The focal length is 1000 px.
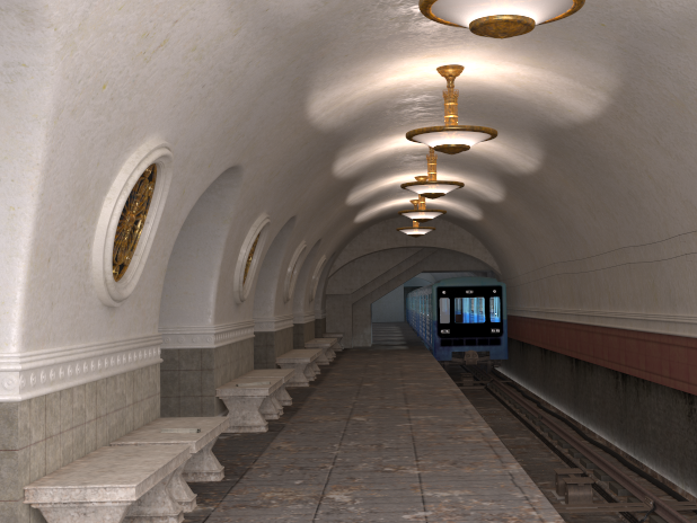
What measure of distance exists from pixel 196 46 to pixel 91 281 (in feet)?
5.56

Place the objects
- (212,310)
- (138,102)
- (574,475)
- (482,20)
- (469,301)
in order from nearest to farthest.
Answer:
(482,20) < (138,102) < (212,310) < (574,475) < (469,301)

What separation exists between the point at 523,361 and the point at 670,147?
17.8 meters

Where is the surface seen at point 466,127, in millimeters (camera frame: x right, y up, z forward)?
(1231, 1395, 10357)

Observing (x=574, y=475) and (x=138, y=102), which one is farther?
(x=574, y=475)

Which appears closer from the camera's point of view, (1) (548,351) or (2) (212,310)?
(2) (212,310)

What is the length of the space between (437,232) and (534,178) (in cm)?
1353

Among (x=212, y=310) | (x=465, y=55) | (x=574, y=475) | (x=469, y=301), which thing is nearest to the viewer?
(x=465, y=55)

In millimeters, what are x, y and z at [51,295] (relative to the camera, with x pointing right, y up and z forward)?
(-1735, -200, 5993)

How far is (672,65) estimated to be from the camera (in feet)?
27.5

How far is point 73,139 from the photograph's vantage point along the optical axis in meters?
5.65

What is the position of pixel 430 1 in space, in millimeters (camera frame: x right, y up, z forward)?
(483, 1536, 5857)

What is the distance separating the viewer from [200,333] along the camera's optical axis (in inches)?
453

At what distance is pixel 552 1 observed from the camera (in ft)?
18.9

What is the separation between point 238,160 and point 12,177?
4.62 meters

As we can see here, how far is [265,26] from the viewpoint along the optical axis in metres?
7.25

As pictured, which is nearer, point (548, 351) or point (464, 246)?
point (548, 351)

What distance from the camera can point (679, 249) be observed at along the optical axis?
38.2ft

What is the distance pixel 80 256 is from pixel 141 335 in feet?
6.15

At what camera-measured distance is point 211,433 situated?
7.87m

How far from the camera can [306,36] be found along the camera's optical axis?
8.10 metres

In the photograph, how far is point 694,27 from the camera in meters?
7.46

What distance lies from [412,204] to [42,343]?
21.0 meters
